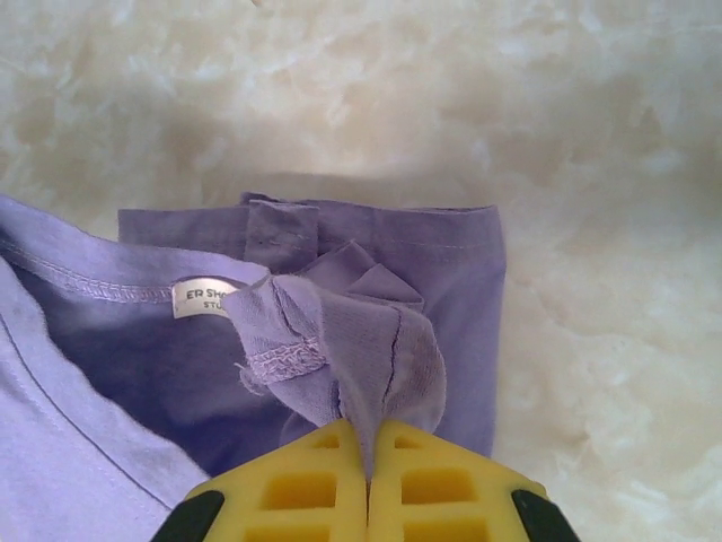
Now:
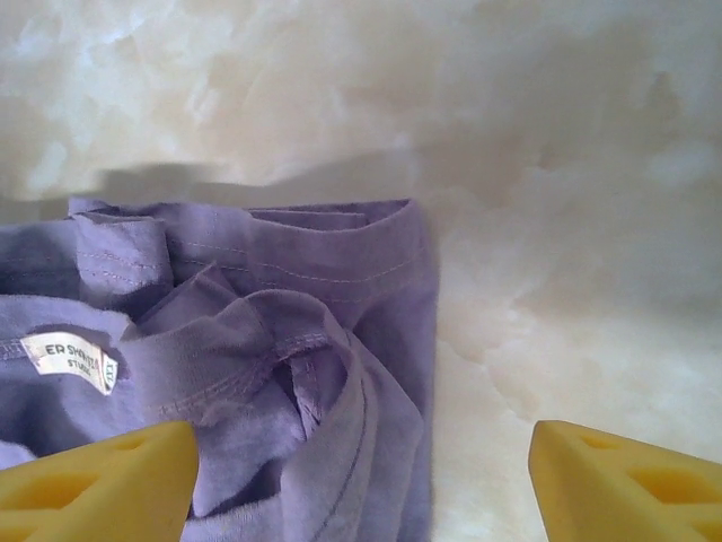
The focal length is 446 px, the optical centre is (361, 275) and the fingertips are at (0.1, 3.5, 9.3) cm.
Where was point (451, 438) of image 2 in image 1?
[510, 339]
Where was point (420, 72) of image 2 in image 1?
[493, 101]
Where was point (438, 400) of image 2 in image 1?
[502, 317]
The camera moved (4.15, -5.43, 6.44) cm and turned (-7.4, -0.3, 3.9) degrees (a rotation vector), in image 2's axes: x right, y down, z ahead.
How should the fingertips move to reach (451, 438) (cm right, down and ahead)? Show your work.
Same point in image 1: (510, 339)
Lens distortion: small
Without the rotation = (510, 339) rotated by (7.4, 0.3, -3.9) degrees = (513, 271)
Shift in y = 271 - 438 = -167 px
Pixels from centre = 271 - 275 = -4 px
Depth = (focal length * move down - pixels from centre * move ahead) / shift = (446 * (-5.43) - (-4) * 6.44) / (-167) = (-2421.78 - (-25.76)) / (-167) = -2396.02 / (-167) = 14.3 cm
Right of the camera = (x - centre x) * depth / focal length = (451 - 361) * 14.3 / 446 = 2.9 cm
Down from the camera = (y - centre y) * depth / focal length = (438 - 275) * 14.3 / 446 = 5.2 cm
Offset = (right, down, depth) - fingertips = (2.9, 5.2, 14.3) - (0.1, 3.5, 9.3) = (2.8, 1.7, 5.0) cm
Between the fingers? no
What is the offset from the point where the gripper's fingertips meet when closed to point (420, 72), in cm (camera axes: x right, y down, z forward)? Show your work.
Same point in image 1: (493, 101)
Lens distortion: small
Without the rotation = (493, 101) rotated by (7.4, 0.3, -3.9) degrees = (489, 21)
Shift in x = 489 - 420 = 69 px
Pixels from centre = 489 - 361 = 128 px
Depth = (focal length * move right - pixels from centre * move ahead) / shift = (446 * 4.15 - 128 * 6.44) / 69 = (1850.9 - 824.32) / 69 = 1026.58 / 69 = 14.9 cm
Right of the camera = (x - centre x) * depth / focal length = (420 - 361) * 14.9 / 446 = 2.0 cm
Down from the camera = (y - centre y) * depth / focal length = (72 - 275) * 14.9 / 446 = -6.8 cm
Offset = (right, down, depth) - fingertips = (2.0, -6.8, 14.9) - (0.1, 3.5, 9.3) = (1.9, -10.3, 5.6) cm
Between the fingers? no
